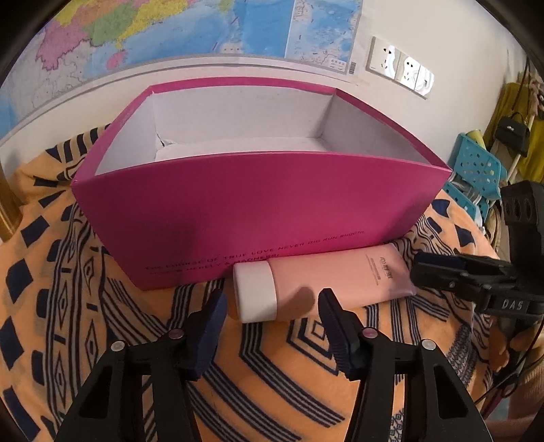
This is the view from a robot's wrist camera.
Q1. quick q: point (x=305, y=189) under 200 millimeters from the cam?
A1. yep

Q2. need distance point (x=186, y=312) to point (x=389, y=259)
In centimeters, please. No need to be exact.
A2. Somewhere around 17 centimeters.

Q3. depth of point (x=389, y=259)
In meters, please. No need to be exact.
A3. Looks like 0.17 meters.

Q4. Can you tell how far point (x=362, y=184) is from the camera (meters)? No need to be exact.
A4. Estimated at 0.12 meters.

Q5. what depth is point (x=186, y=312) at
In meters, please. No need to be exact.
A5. Approximately 0.13 meters.

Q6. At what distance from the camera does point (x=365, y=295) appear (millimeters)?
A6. Somewhere near 147 millimeters.

